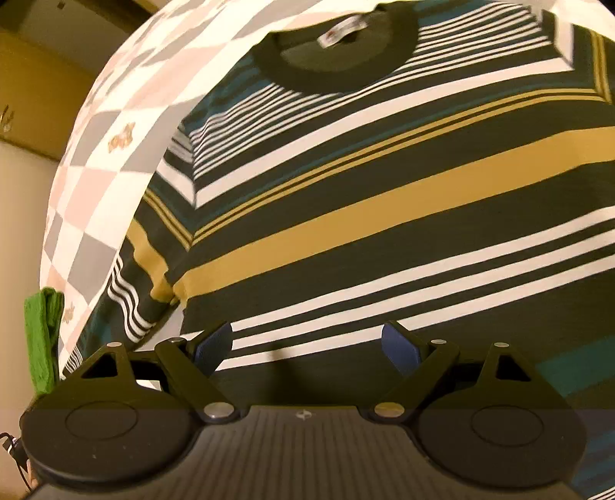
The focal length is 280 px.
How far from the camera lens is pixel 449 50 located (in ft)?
0.57

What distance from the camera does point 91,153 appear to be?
425 millimetres

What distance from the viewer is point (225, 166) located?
261 mm

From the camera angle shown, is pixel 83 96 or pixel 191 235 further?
pixel 83 96

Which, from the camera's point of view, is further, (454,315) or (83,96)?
(83,96)

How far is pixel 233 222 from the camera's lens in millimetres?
241

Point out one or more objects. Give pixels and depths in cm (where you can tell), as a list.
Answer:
- checked quilt (115,127): 40.4 cm
- striped sweater (384,200): 18.2 cm
- yellowish wall (22,218)

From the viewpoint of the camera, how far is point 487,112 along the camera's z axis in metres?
0.15

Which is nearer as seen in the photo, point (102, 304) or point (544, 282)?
point (544, 282)

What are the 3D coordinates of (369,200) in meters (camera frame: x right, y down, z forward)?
(0.043, -0.041, 0.187)

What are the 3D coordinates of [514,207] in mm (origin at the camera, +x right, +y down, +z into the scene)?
(128, -33, 140)

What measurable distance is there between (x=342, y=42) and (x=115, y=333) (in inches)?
16.70

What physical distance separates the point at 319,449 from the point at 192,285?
0.23 meters

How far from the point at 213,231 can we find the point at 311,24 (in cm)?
27.0

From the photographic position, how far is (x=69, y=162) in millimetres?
489

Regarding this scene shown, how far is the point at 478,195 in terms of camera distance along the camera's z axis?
0.15 metres

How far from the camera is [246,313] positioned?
21.3cm

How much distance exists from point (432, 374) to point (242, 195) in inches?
8.39
